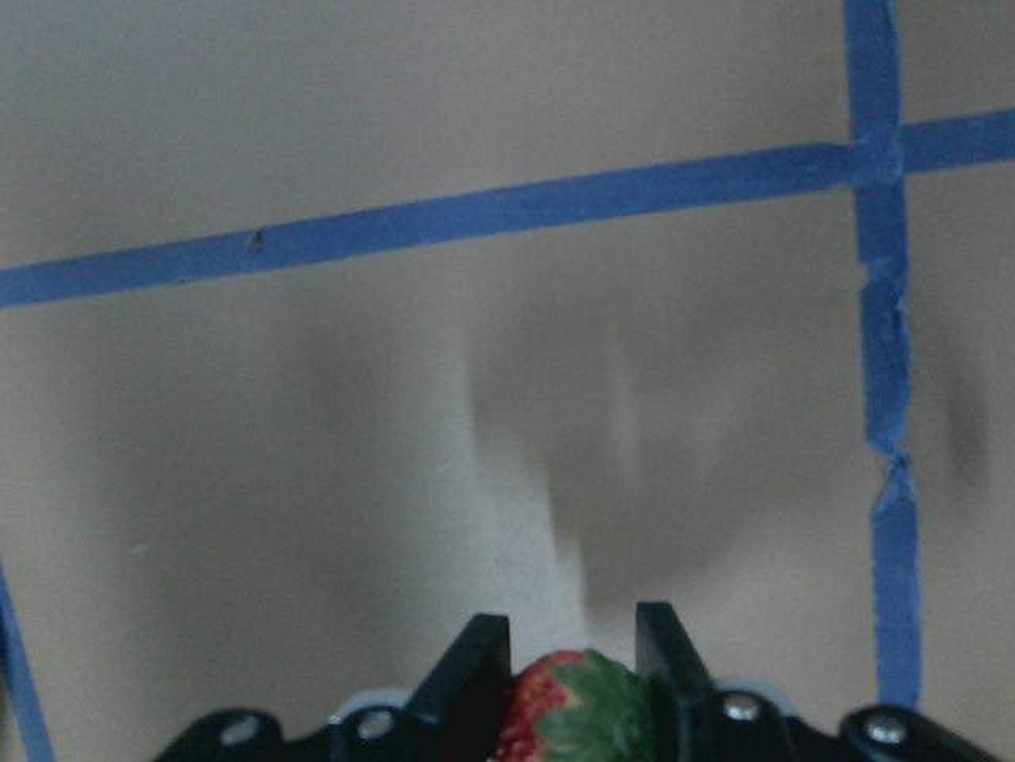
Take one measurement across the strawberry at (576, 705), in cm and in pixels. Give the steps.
Physical span ≈ 2.5 cm
Opposite edges: (511, 705), (652, 705)
Span in pixels = 652 − 511 = 141 px
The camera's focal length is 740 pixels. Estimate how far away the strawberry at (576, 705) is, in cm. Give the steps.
Depth = focal length × physical span / span in pixels = 740 × 2.5 / 141 = 13.1 cm
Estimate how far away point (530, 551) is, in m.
0.175
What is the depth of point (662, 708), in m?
0.130
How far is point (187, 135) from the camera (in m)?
0.173
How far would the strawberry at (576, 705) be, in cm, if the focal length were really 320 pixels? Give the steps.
Depth = focal length × physical span / span in pixels = 320 × 2.5 / 141 = 5.7 cm
